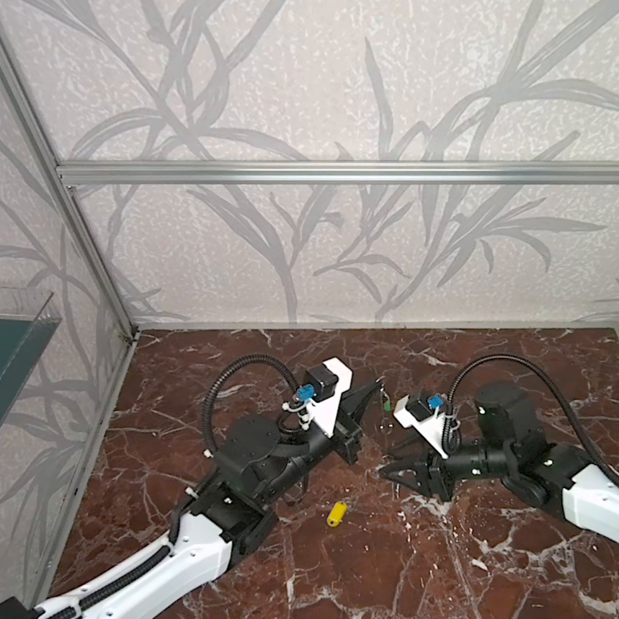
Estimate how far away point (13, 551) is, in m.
0.881
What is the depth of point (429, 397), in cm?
67.8
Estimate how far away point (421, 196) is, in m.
1.037
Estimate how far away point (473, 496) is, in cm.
97.2
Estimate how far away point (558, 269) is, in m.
1.176
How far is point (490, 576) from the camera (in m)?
0.878
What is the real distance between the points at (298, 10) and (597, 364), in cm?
89.9
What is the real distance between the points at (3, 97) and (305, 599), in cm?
92.9
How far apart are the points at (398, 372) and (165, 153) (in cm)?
61.8
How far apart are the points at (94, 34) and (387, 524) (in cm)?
91.1
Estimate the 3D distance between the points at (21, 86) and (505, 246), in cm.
91.1
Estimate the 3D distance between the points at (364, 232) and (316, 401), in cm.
60.1
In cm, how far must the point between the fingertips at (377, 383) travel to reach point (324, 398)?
12.7
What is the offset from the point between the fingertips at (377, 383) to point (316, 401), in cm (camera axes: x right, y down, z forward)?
-7.2, 1.7, -11.0
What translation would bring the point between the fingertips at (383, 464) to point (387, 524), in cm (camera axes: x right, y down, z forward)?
1.4, 13.4, 16.3
